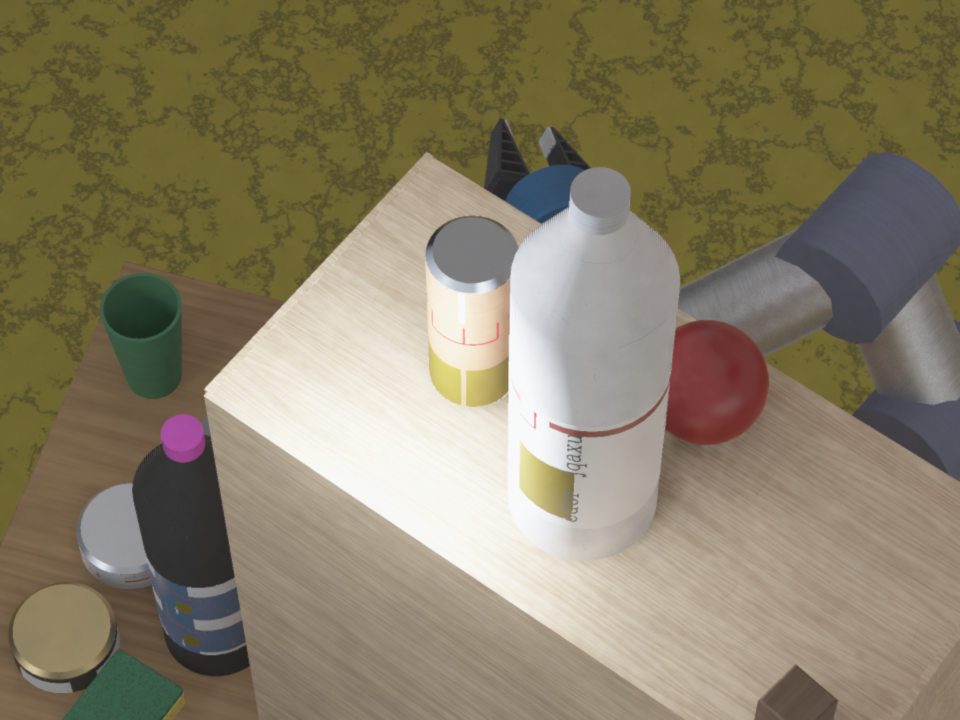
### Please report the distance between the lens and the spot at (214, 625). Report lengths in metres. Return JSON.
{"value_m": 2.14}

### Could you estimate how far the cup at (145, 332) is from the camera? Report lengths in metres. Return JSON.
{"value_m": 2.34}

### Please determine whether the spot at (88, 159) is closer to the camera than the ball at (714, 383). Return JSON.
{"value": false}

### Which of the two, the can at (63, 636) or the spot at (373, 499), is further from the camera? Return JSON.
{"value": "can at (63, 636)"}

